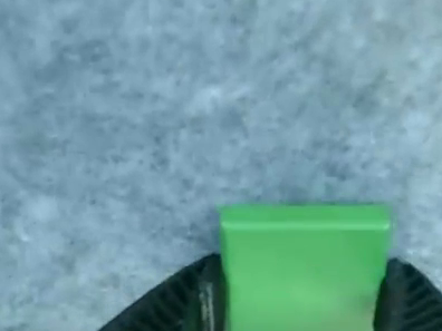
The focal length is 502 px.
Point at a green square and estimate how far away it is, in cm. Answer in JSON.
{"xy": [303, 254], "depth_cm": 10.4}
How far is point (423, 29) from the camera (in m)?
0.089
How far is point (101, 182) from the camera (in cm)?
10.9
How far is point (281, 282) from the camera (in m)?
0.108
